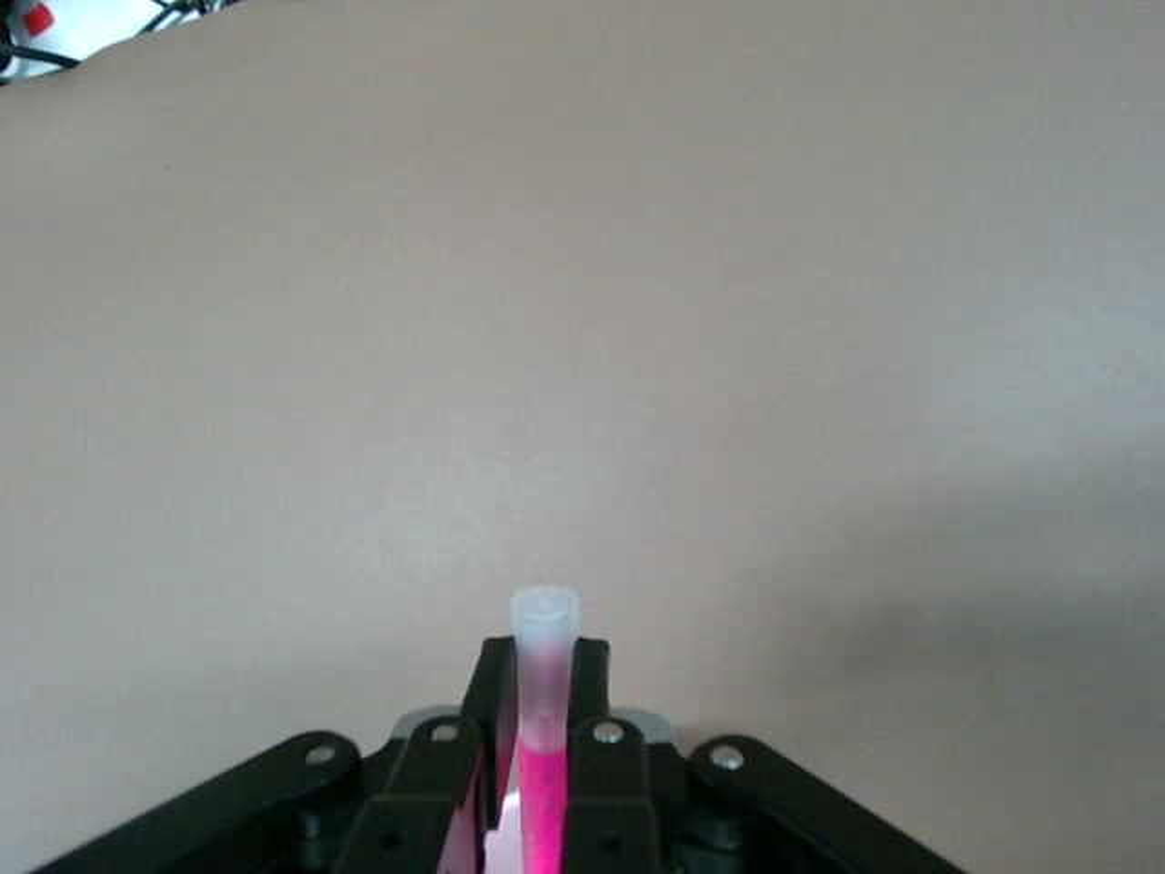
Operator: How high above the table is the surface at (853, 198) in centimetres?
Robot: ~0.0 cm.
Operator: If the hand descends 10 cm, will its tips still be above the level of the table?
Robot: Yes.
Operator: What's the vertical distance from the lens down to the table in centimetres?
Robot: ~36.3 cm.
